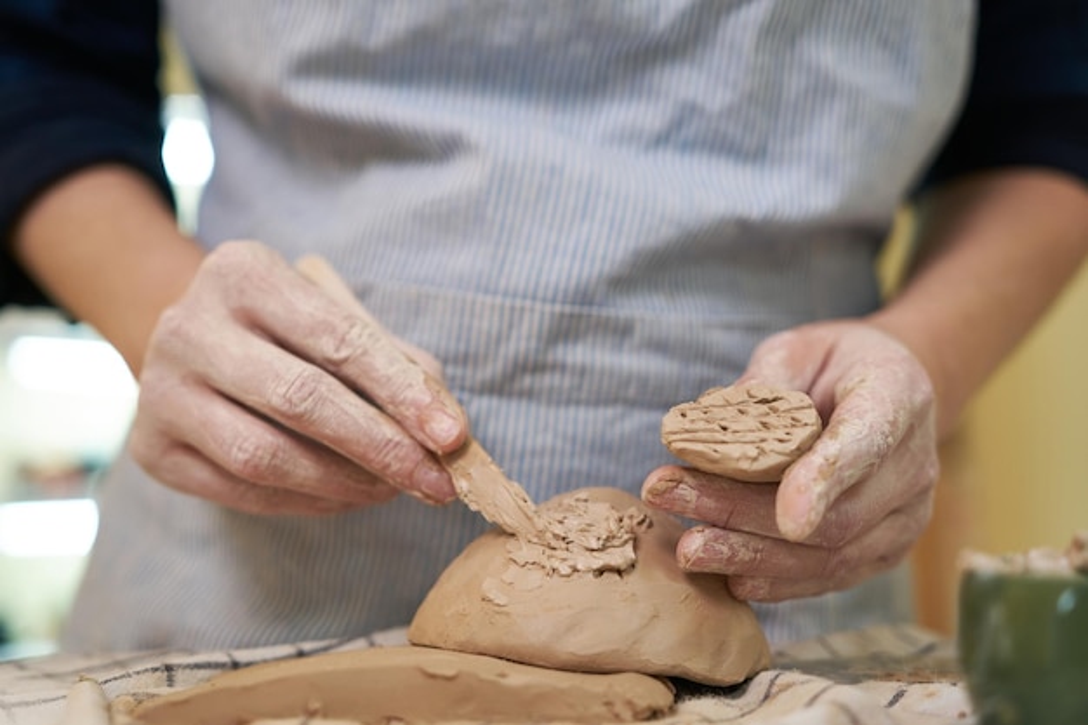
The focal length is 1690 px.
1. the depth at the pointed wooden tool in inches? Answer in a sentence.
That's 25.7 in.
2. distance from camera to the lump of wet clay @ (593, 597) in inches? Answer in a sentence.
The depth is 24.0 in.
